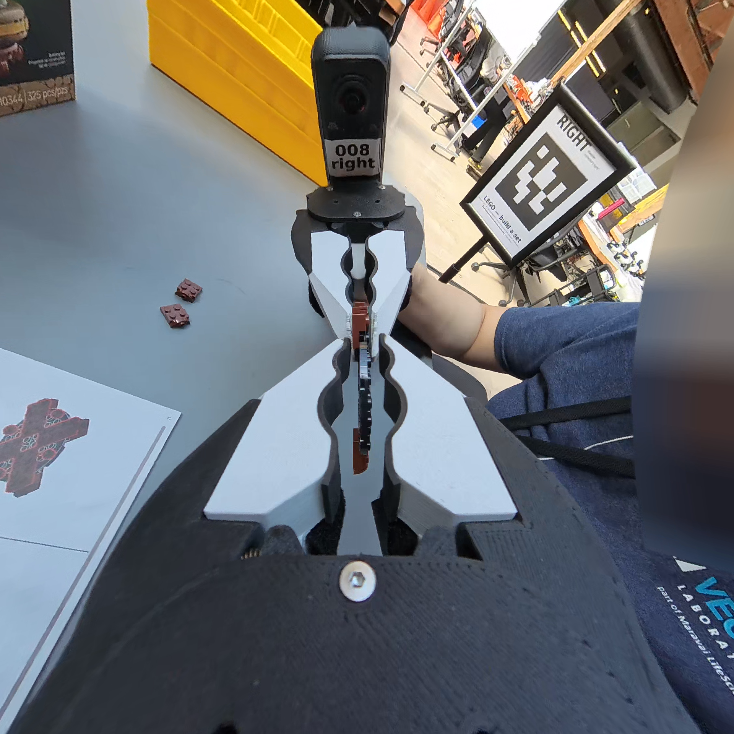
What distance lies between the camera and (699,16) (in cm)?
443.8

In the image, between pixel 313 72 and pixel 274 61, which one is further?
pixel 274 61

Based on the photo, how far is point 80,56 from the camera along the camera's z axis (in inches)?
12.59

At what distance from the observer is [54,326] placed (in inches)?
8.51

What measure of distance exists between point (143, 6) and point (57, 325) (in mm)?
496

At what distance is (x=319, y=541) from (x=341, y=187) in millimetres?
283

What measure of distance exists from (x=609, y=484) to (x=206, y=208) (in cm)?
48.0

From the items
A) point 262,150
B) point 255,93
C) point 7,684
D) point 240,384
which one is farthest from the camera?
point 262,150

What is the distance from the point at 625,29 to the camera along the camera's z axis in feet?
15.531

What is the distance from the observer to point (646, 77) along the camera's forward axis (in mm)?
4926

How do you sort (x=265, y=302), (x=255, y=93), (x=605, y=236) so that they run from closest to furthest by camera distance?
1. (x=265, y=302)
2. (x=255, y=93)
3. (x=605, y=236)

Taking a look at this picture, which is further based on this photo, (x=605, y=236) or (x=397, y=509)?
(x=605, y=236)

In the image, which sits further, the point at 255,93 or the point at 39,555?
the point at 255,93

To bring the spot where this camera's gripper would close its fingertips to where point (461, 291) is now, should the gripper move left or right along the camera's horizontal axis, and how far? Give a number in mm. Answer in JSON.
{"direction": "right", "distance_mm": 140}

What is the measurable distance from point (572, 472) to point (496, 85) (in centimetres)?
391.4

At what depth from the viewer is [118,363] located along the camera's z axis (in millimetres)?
229

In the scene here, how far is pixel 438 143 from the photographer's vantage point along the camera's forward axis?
351.0 cm

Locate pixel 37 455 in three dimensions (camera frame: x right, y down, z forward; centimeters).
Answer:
(-19.8, 5.3, 18.5)

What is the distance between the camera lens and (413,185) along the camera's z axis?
2643mm

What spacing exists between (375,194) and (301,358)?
0.565 ft

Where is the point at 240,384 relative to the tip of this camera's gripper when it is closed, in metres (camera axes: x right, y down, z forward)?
(-0.113, 0.030, 0.125)

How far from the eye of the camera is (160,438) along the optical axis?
0.739 feet

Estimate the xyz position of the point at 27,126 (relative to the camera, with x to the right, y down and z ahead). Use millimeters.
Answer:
(-287, -204, 261)

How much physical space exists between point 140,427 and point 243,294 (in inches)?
6.20

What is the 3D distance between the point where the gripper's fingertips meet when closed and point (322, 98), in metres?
0.151

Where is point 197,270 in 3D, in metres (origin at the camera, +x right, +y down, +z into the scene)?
(-0.164, -0.093, 0.299)

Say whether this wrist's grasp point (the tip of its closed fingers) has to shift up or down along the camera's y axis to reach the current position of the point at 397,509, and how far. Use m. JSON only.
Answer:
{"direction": "down", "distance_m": 0.049}
